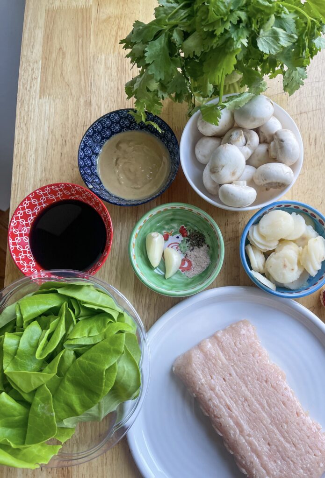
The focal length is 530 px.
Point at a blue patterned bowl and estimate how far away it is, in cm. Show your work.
Location: (109, 131)
Opposite edges: (78, 164), (175, 136)
Size in the image = √((175 - 78)² + (164 - 136)²) = 101 px
Physical size ≈ 11.4 cm
Depth = focal length × physical size / size in the image = 530 × 11.4 / 101 = 59.8 cm
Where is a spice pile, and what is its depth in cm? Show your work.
Location: (195, 252)
Opposite edges: (193, 229), (197, 275)
Size in the image = √((197 - 193)² + (275 - 229)²) = 46 px
Physical size ≈ 5.3 cm
Depth = focal length × physical size / size in the image = 530 × 5.3 / 46 = 61.1 cm
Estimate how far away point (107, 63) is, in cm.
65.2
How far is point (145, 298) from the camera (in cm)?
61.2
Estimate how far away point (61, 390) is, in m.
0.477
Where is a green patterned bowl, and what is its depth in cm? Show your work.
Location: (183, 240)
Opposite edges: (155, 207), (201, 290)
Size in the image = √((201 - 155)² + (290 - 207)²) = 95 px
Physical size ≈ 10.9 cm
Depth = focal length × physical size / size in the image = 530 × 10.9 / 95 = 60.8 cm
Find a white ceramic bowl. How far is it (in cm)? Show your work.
Location: (198, 167)
Opposite edges: (180, 162), (302, 164)
Size in the image = √((302 - 180)² + (164 - 162)²) = 122 px
Physical size ≈ 13.5 cm
Depth = focal length × physical size / size in the image = 530 × 13.5 / 122 = 58.6 cm
